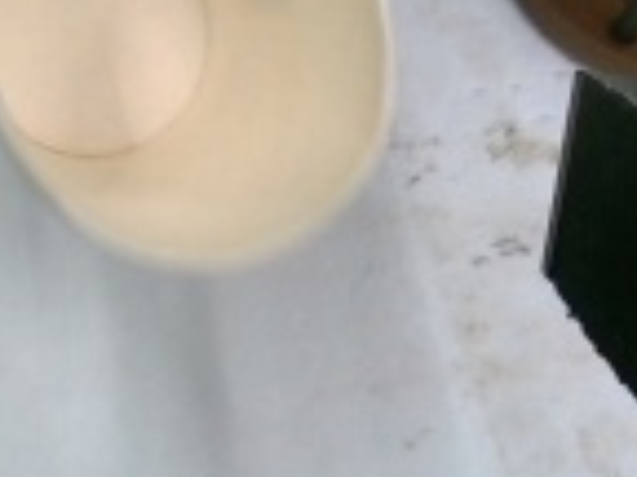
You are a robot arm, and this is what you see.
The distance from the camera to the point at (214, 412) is 9.3 inches.
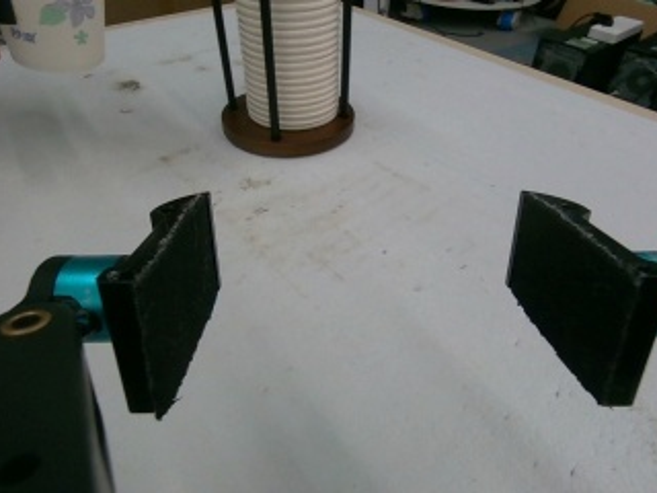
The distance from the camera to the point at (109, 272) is 2.9 inches.
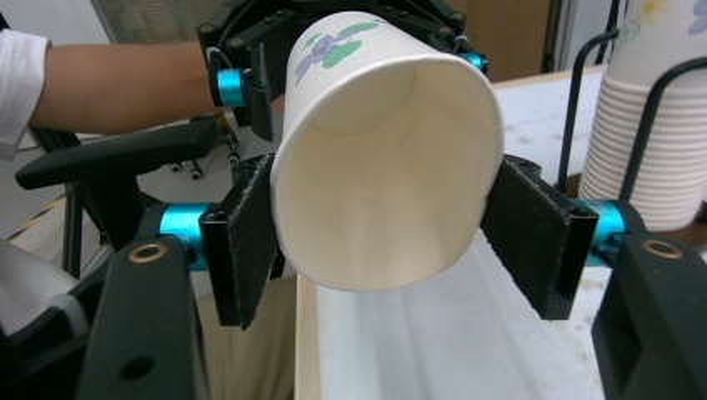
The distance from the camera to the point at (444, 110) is 4.7 inches.
